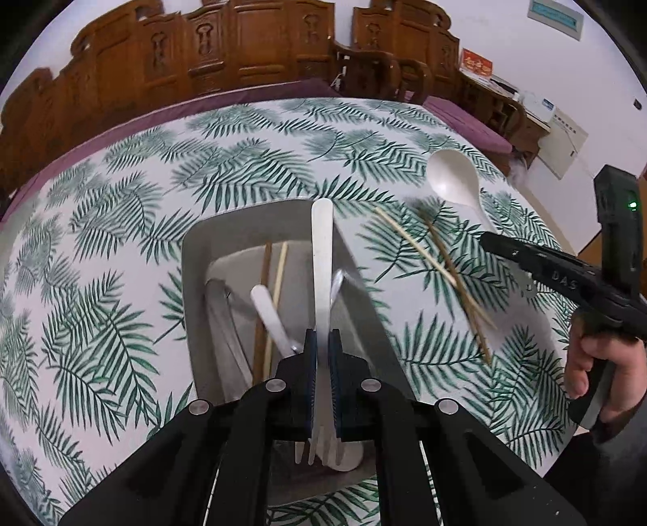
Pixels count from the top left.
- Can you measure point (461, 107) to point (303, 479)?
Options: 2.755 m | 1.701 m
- 1.701 m
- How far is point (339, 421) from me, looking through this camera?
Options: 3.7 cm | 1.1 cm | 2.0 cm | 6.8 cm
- 6.8 cm
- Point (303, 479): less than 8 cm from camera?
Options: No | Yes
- No
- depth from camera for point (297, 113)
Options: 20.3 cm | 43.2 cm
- 43.2 cm
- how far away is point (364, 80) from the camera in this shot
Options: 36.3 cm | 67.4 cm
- 67.4 cm
